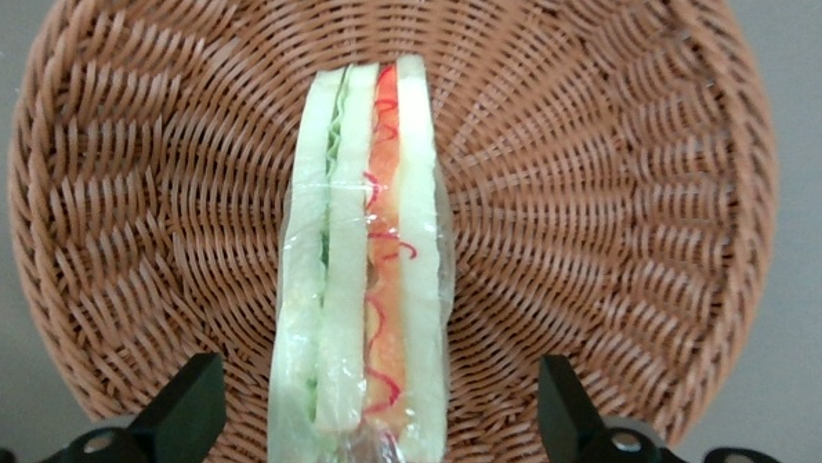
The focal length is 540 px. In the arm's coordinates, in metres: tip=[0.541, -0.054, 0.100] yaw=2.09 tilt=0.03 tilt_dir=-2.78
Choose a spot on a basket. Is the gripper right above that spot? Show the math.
Basket: at (604, 126)
Spot straight below the gripper: (385, 364)
Offset right in the picture ≈ 0.094 m
Offset up in the picture ≈ 0.070 m
Picture right, in the arm's axes = (cos(yaw), sin(yaw)) = (cos(2.09), sin(2.09)) = (-0.496, 0.868)
Picture up, in the arm's axes = (-sin(yaw), cos(yaw)) = (-0.868, -0.496)
Move = offset right × picture right + offset up × picture up = 0.094 × (-0.496, 0.868) + 0.070 × (-0.868, -0.496) = (-0.107, 0.047) m
Target = tip + move = (0.541, -0.054) + (-0.107, 0.047) = (0.434, -0.007) m
Distance to move = √((-0.107)² + 0.047²) = 0.117 m
Lined up (within 0.02 m)? 0.117 ≥ 0.02, so no
